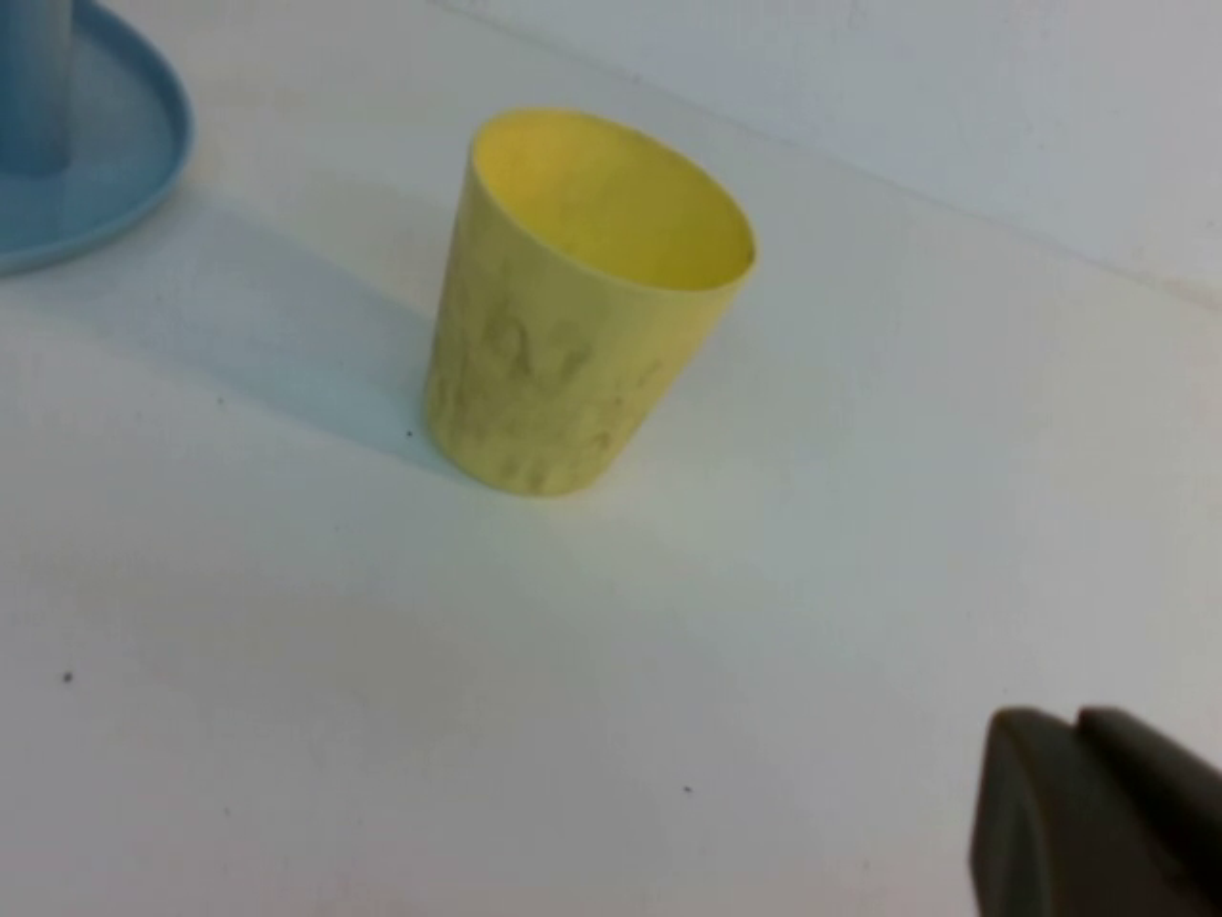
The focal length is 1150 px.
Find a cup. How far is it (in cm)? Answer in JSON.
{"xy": [573, 306], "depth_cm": 27.2}
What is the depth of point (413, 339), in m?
0.361
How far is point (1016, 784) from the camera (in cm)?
10.5
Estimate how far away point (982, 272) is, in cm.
55.2
